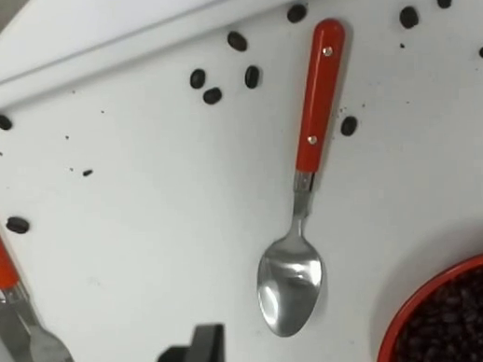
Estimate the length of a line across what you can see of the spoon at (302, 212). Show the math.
Physical size ≈ 19.9 cm
Opposite edges: (276, 334), (344, 28)
Size in the image = sqrt((344 - 276)^2 + (334 - 28)^2) = 313 px
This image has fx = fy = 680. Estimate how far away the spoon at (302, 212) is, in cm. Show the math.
Distance = focal length * physical size / size in the image = 680 * 19.9 / 313 = 43.2 cm
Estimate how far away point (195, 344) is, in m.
0.144
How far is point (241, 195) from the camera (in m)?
0.427
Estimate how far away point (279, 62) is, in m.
0.391
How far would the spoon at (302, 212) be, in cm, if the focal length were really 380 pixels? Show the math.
Distance = focal length * physical size / size in the image = 380 * 19.9 / 313 = 24.2 cm
